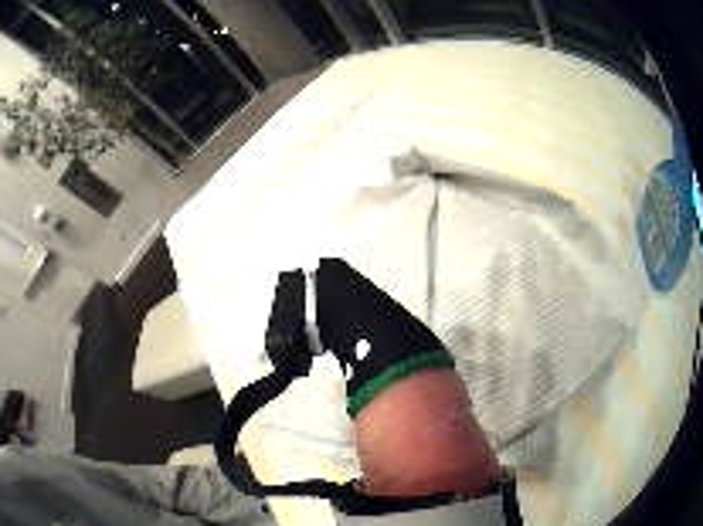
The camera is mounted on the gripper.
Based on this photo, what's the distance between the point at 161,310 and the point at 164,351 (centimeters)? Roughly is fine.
29
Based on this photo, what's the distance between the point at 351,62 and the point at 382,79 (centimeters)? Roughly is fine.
33
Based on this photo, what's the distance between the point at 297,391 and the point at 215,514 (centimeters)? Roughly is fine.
40
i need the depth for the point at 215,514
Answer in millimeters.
310
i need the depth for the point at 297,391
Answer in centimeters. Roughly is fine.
23
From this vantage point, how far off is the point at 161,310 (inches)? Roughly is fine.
42
